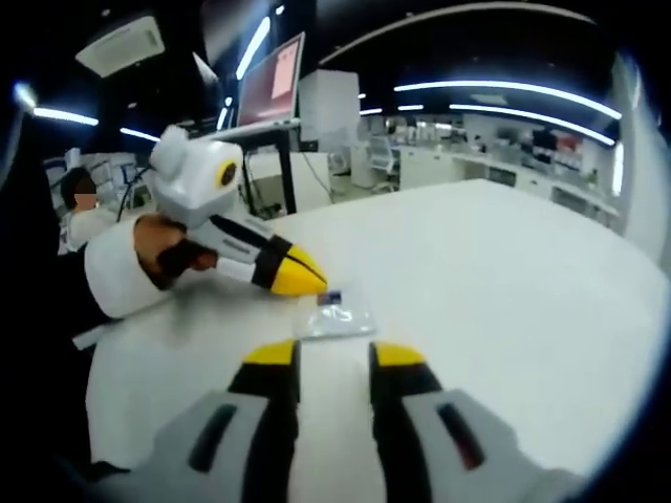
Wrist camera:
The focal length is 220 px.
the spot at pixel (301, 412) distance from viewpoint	4.1 inches
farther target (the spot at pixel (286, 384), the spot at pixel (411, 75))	the spot at pixel (411, 75)
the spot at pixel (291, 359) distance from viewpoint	3.7 inches
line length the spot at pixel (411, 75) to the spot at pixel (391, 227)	206.8 inches
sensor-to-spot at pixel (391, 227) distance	12.9 inches
